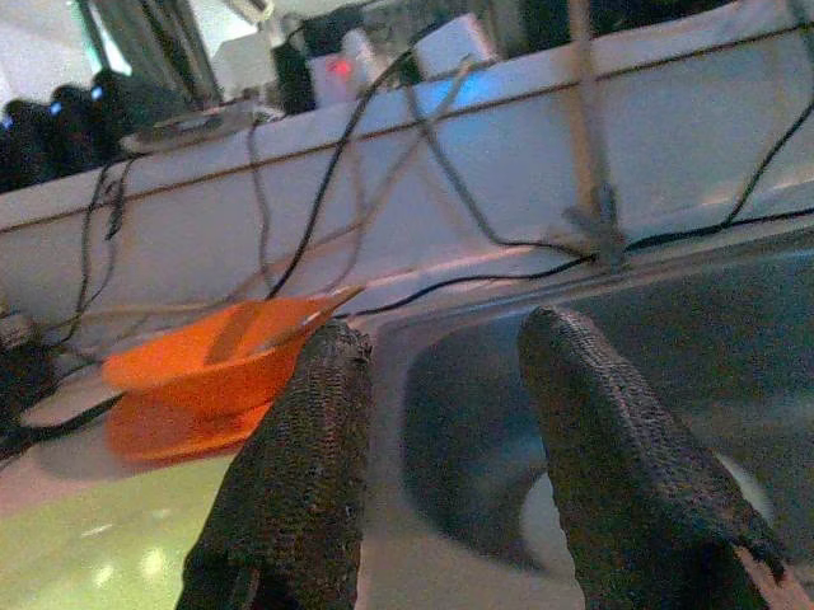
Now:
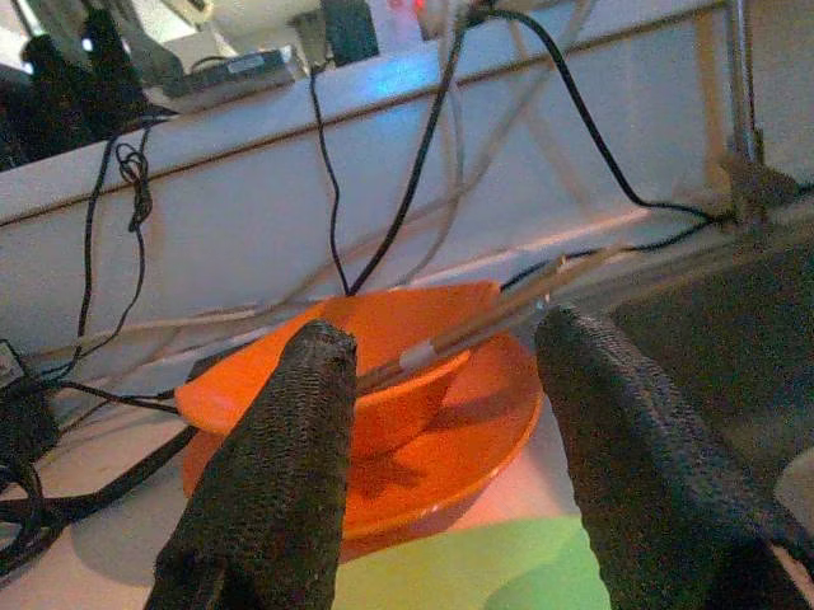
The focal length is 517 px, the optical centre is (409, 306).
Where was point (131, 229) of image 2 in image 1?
[107, 238]
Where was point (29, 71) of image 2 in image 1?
[54, 111]
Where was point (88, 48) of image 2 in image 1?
[96, 96]
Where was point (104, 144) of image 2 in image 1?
[100, 171]
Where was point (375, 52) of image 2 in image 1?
[311, 107]
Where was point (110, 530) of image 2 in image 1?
[59, 447]
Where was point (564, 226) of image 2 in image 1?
[454, 254]
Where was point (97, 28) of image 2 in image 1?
[103, 82]
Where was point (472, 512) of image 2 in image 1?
hidden
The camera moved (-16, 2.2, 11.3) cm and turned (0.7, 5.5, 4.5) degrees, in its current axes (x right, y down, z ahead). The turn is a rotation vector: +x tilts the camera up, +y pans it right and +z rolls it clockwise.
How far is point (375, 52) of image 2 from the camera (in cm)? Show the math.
In image 1: (311, 107)
Lens distortion: small
Without the rotation = (311, 107) rotated by (-0.7, -5.5, -4.5) degrees = (244, 120)
Parallax in x = 244 - 375 = -131 px
Pixels from centre = 244 - 409 = -165 px
Depth = (focal length · move right - pixels from centre · move ahead) / parallax = (517 · (-16) - (-165) · 11.3) / (-131) = (-8272 - (-1864.5)) / (-131) = -6407.5 / (-131) = 48.9 cm
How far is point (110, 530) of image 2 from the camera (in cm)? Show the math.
In image 1: (59, 447)
Lens distortion: small
Without the rotation = (59, 447) rotated by (-0.7, -5.5, -4.5) degrees = (-6, 496)
Parallax in x = -6 - 110 = -116 px
Pixels from centre = -6 - 409 = -415 px
Depth = (focal length · move right - pixels from centre · move ahead) / parallax = (517 · (-16) - (-415) · 11.3) / (-116) = (-8272 - (-4689.5)) / (-116) = -3582.5 / (-116) = 30.9 cm
